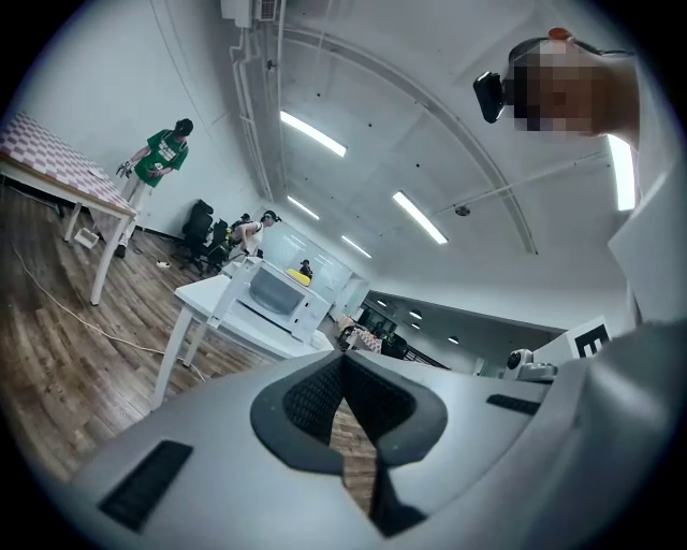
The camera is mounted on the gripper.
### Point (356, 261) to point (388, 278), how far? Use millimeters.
1305 mm or so.

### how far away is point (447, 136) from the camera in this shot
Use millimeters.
About 1663 mm from the camera.

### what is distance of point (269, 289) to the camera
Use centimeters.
The camera is 100.3 cm from point (269, 289).

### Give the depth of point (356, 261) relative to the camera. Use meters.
Estimated at 5.961 m.

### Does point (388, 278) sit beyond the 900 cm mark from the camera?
no

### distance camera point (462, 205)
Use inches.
That's 69.1 in.

